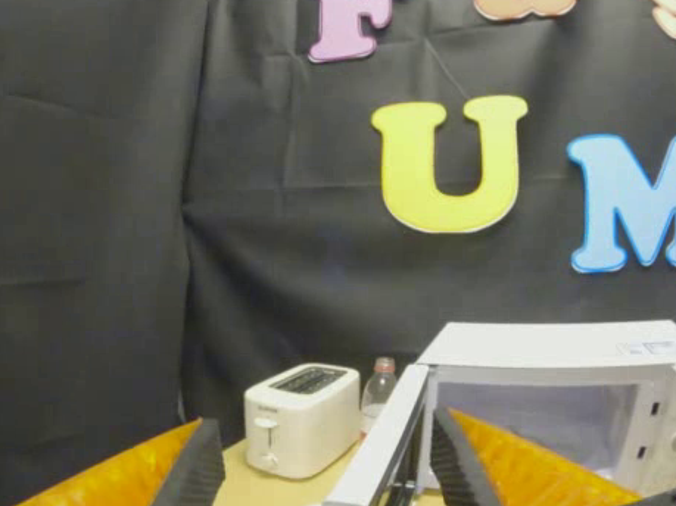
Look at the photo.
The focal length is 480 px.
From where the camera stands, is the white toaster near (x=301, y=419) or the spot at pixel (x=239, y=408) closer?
The white toaster near (x=301, y=419)
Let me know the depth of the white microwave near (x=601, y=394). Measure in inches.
Approximately 24.5 in
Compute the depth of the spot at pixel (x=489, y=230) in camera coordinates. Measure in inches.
Approximately 37.2 in
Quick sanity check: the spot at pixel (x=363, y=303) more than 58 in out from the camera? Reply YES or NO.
NO
